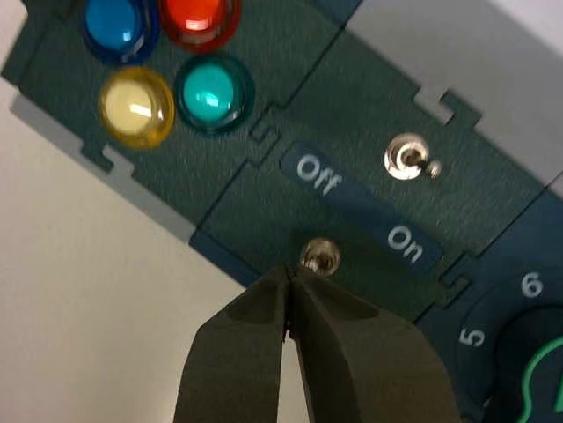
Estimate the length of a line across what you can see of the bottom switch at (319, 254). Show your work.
Real size: about 1.7 cm
Edges: (303, 247), (338, 264)
Size in pixels = sqrt((338 - 303)^2 + (264 - 247)^2) = 39 px
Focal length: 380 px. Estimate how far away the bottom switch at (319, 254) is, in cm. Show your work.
Depth = focal length * real size / size in pixels = 380 * 1.7 / 39 = 16.6 cm
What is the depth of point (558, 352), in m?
0.137
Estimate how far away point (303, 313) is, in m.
0.110
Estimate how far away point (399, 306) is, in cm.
16.3
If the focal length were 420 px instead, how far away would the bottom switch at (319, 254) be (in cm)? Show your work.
Depth = focal length * real size / size in pixels = 420 * 1.7 / 39 = 18.3 cm
